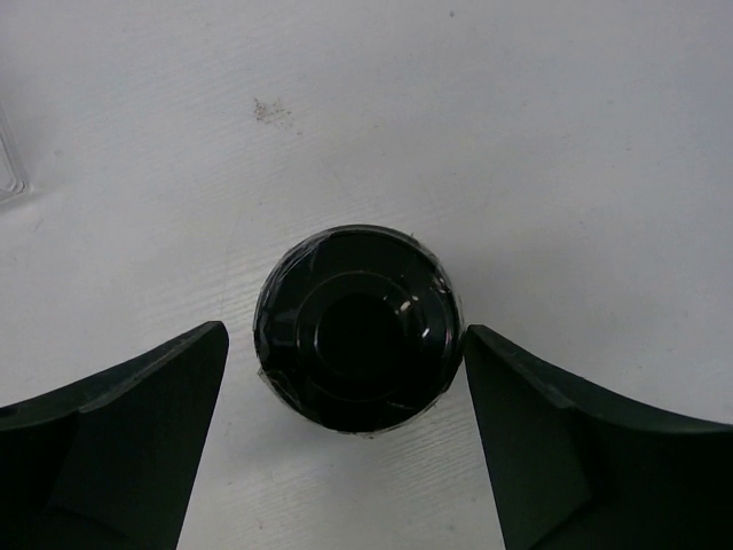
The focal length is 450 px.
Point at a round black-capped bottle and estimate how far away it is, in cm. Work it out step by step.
Pixel: (357, 315)
Edge pixels: (254, 329), (462, 329)
Apparent size = 462 − 254 = 208 px
Actual size ≈ 5.6 cm
Distance = focal length × actual size ÷ apparent size = 450 × 5.6 ÷ 208 = 12.1 cm
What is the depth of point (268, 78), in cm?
23.0
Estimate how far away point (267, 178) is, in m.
0.228
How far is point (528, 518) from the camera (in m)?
0.095
